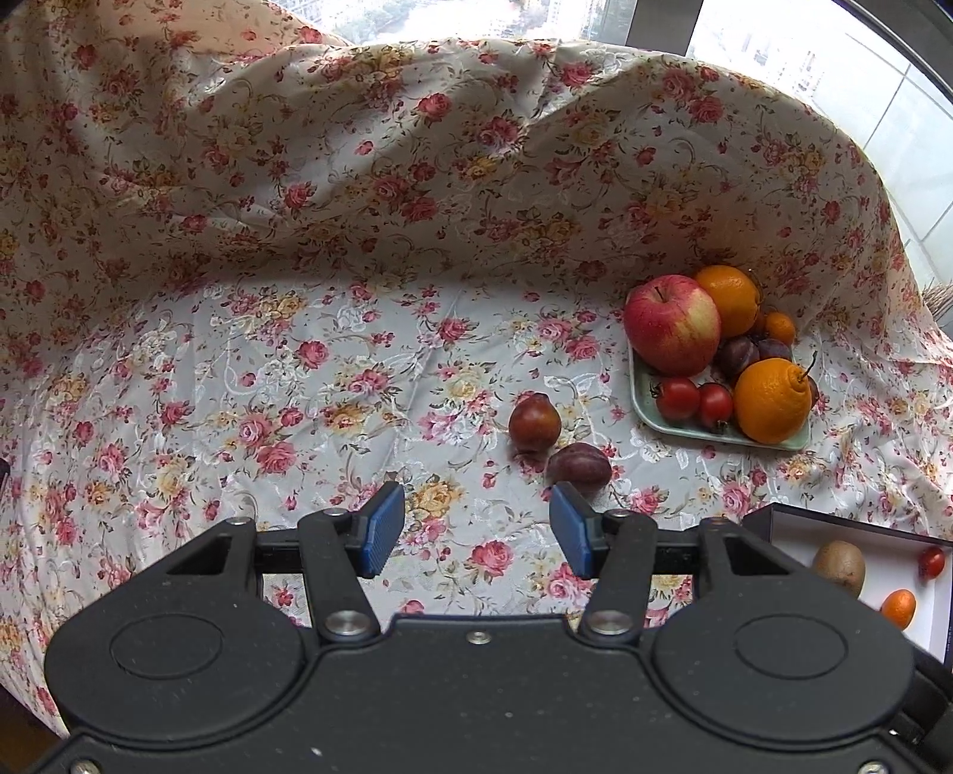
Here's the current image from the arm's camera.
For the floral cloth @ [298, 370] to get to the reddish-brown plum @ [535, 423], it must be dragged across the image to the right.
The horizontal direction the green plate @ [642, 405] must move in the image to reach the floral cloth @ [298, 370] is left.
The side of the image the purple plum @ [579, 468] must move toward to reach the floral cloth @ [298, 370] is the left.
